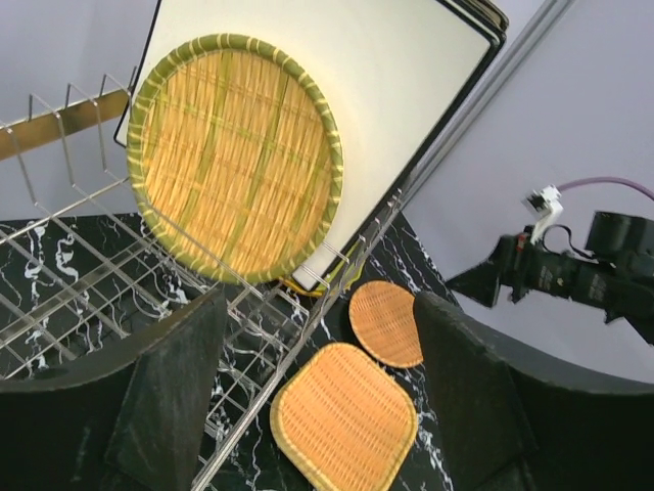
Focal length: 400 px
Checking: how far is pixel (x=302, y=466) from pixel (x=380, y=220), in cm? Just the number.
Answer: 37.0
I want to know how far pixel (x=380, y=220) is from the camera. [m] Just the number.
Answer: 0.364
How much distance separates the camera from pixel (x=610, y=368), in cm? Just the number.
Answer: 67.9
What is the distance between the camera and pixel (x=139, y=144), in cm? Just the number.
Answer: 31.1
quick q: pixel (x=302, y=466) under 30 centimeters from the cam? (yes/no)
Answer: No
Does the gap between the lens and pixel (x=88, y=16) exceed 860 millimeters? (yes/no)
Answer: No
